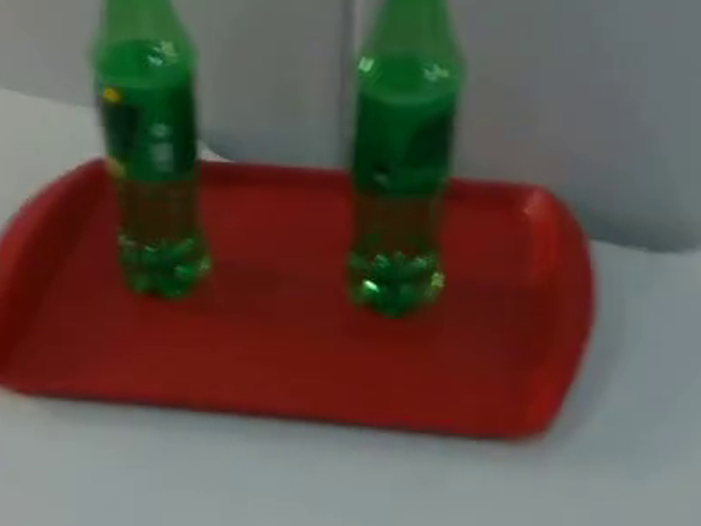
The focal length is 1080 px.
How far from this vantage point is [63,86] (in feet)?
3.024

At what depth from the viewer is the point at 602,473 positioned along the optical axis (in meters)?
0.597

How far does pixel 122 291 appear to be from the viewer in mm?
718

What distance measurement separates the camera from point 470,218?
79.2cm

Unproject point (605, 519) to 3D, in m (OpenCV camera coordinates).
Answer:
(0.134, 0.135, 0.570)

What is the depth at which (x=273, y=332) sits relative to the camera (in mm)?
687

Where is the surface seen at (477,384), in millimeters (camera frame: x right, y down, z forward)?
(76, 73, 650)

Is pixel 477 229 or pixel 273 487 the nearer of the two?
pixel 273 487

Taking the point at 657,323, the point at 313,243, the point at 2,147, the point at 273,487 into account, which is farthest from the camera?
the point at 2,147

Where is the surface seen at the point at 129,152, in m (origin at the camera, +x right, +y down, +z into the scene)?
(-0.130, -0.065, 0.643)

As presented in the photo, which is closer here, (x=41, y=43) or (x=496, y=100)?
(x=496, y=100)

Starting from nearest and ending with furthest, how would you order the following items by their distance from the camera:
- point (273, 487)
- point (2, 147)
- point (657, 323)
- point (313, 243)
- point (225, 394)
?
point (273, 487), point (225, 394), point (657, 323), point (313, 243), point (2, 147)

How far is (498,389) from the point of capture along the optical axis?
64.8 centimetres

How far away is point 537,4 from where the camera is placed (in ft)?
2.389

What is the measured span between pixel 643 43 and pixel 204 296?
0.323 meters

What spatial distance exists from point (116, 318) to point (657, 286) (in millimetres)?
357

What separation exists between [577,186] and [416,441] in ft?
0.873

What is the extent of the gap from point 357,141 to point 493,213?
18.6 centimetres

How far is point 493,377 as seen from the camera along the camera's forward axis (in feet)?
2.154

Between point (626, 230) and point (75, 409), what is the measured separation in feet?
1.349

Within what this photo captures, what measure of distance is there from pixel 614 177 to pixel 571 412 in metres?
0.211

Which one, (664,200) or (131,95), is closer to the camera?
(131,95)

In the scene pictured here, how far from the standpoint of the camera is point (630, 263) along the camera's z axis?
75.6 cm
